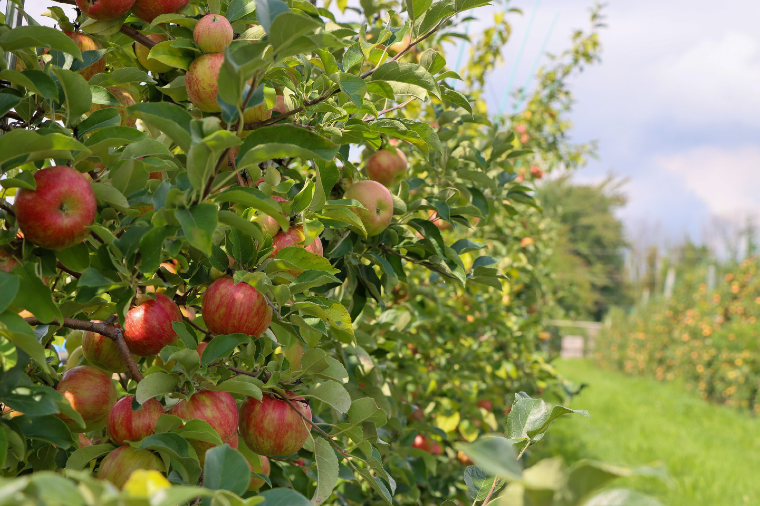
How much distance separates the camera from the ripe red apple at pixel (56, 208)?
Answer:
841 mm
Where along the depth axis is the green leaf at pixel (493, 456), counting from the camera?
Answer:
591 mm
Please report the distance between the lens and point (243, 304).
Answer:
946 mm
Estimate how far from the lens point (199, 270) is.
Answer:
1030 mm
Of point (61, 200) and point (435, 7), which sits deeper in the scene?
Answer:
point (435, 7)
Find the distance between point (435, 7) and the green leaf at pixel (493, 456).
Answer:
681 mm
